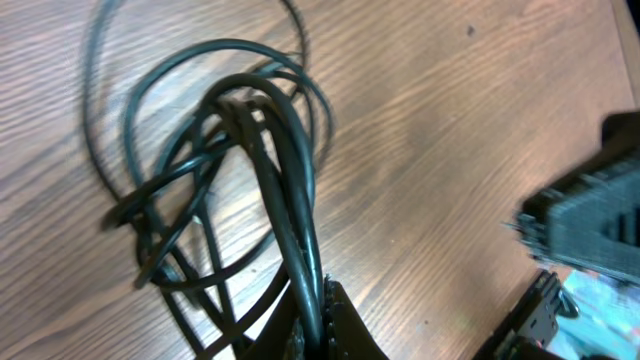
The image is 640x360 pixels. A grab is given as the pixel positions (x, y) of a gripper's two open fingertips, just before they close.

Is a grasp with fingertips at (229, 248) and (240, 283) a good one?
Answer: Yes

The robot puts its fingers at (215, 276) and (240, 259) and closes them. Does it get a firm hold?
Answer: No

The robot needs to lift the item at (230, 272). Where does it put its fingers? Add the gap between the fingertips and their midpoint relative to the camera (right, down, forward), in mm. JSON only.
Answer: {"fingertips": [[227, 239], [241, 291]], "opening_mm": 50, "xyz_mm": [-76, 76, 288]}

